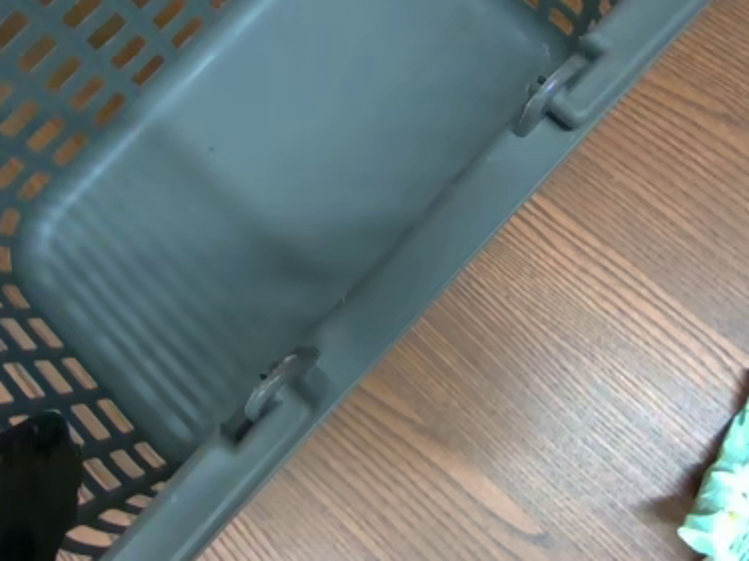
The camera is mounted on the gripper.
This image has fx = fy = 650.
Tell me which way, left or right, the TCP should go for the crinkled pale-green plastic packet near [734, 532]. Aligning the TCP with the crinkled pale-green plastic packet near [734, 532] requires a shift to the right.
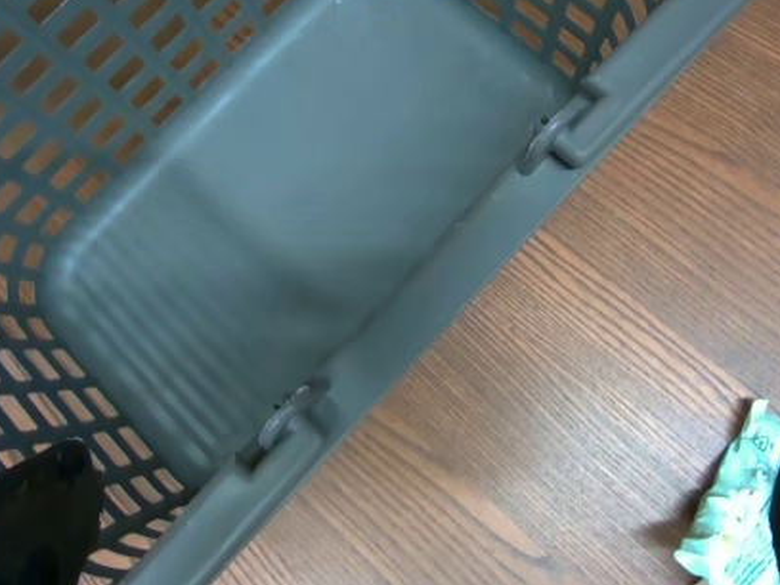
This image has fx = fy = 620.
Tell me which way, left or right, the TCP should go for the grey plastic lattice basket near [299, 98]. Aligning the TCP with the grey plastic lattice basket near [299, 98] requires a shift to the left.
